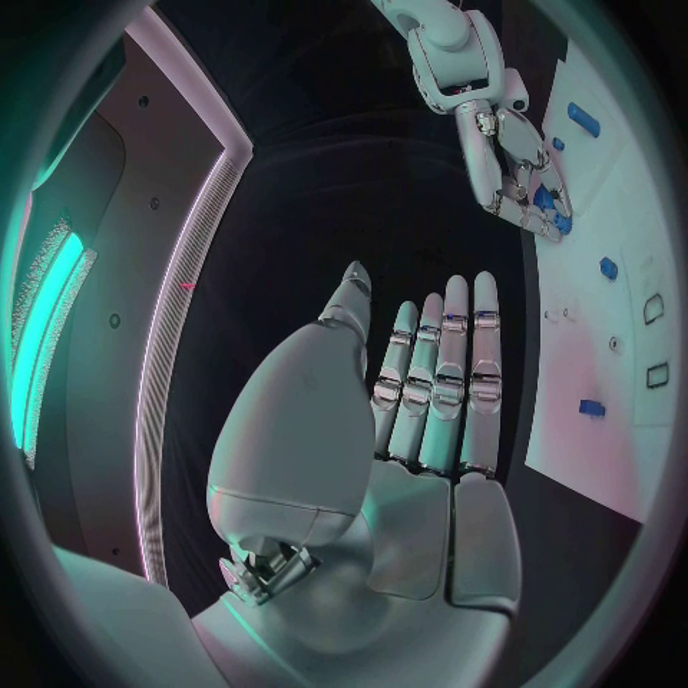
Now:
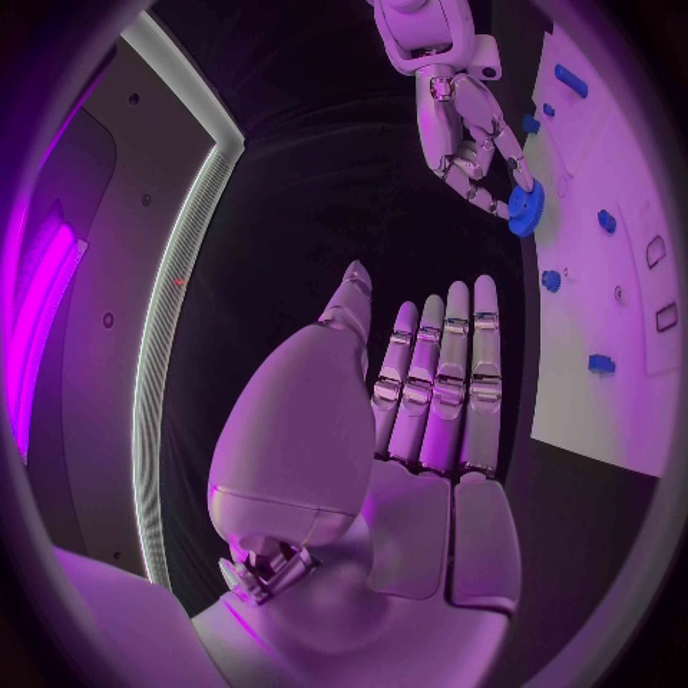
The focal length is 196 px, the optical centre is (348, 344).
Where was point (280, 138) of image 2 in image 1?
[288, 147]
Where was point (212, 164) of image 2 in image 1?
[221, 170]
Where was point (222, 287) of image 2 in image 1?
[229, 293]
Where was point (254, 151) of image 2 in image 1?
[262, 158]
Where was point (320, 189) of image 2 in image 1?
[327, 202]
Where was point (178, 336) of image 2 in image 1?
[184, 338]
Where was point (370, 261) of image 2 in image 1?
[375, 276]
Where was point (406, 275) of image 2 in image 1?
[410, 292]
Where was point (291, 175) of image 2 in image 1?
[299, 185]
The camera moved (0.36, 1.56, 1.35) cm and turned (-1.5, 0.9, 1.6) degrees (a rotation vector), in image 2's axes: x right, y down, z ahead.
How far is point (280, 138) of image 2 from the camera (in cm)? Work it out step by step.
Same point in image 1: (288, 147)
Lens distortion: too large to triangulate
Depth by eye ≈ 92.2 cm
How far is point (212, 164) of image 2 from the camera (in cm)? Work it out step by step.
Same point in image 1: (221, 170)
Lens distortion: too large to triangulate
Depth by eye ≈ 91.9 cm
